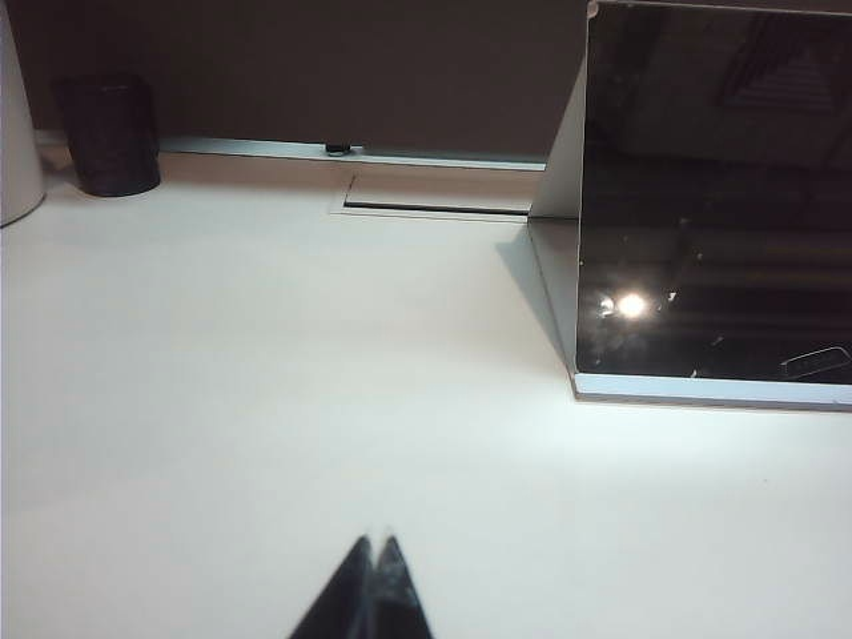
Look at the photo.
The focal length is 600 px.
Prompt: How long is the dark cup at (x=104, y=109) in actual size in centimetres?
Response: About 10.6 cm, I think.

